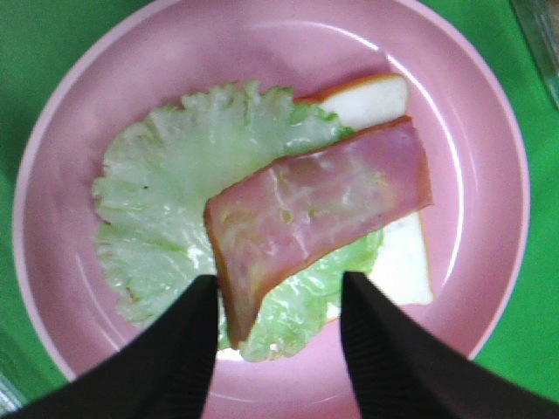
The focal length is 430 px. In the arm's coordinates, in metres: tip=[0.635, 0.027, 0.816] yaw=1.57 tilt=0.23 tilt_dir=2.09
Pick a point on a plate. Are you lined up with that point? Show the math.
Plate: pixel (175, 48)
Going straight down, the gripper lands at: (247, 235)
Offset right in the image ≈ -0.025 m
Offset up in the image ≈ 0.071 m
Image right, in the arm's axes = (cos(yaw), sin(yaw)) = (cos(1.57), sin(1.57)) = (0.001, 1.000)
Image up, in the arm's axes = (-sin(yaw), cos(yaw)) = (-1.000, 0.001)
Move = offset right × image right + offset up × image up = -0.025 × (0.001, 1.000) + 0.071 × (-1.000, 0.001) = (-0.071, -0.025) m
Goal = tip + move = (0.635, 0.027) + (-0.071, -0.025) = (0.564, 0.002) m
Distance to move = √((-0.071)² + (-0.025)²) = 0.075 m
Lined up (within 0.02 m)? 0.075 ≥ 0.02, so no
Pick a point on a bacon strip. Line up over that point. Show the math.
Bacon strip: pixel (311, 202)
Going straight down, the gripper lands at: (247, 235)
Offset right in the image ≈ 0.023 m
Offset up in the image ≈ 0.016 m
Image right, in the arm's axes = (cos(yaw), sin(yaw)) = (cos(1.57), sin(1.57)) = (0.001, 1.000)
Image up, in the arm's axes = (-sin(yaw), cos(yaw)) = (-1.000, 0.001)
Move = offset right × image right + offset up × image up = 0.023 × (0.001, 1.000) + 0.016 × (-1.000, 0.001) = (-0.016, 0.023) m
Goal = tip + move = (0.635, 0.027) + (-0.016, 0.023) = (0.619, 0.050) m
Distance to move = √((-0.016)² + 0.023²) = 0.028 m
Already lined up (within 0.02 m)? 0.028 ≥ 0.02, so no
